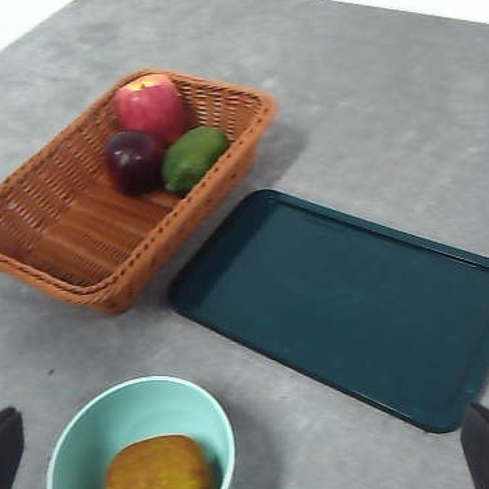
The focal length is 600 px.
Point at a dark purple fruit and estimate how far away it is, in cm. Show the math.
Location: (132, 160)
Edge pixels: (130, 195), (136, 132)
Size in pixels = sqrt((136 - 130)^2 + (195 - 132)^2) = 63 px
True size ≈ 6.2 cm
Depth = focal length * true size / size in pixels = 600 * 6.2 / 63 = 59.0 cm
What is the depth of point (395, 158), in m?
0.601
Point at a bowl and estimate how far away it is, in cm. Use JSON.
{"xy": [73, 463], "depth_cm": 40.4}
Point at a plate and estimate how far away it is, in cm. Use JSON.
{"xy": [351, 303], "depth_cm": 49.2}
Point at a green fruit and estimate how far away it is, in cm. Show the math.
Location: (193, 160)
Edge pixels: (163, 186), (217, 128)
Size in pixels = sqrt((217 - 163)^2 + (186 - 128)^2) = 79 px
True size ≈ 7.6 cm
Depth = focal length * true size / size in pixels = 600 * 7.6 / 79 = 57.7 cm
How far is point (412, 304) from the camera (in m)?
0.482
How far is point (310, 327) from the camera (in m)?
0.484
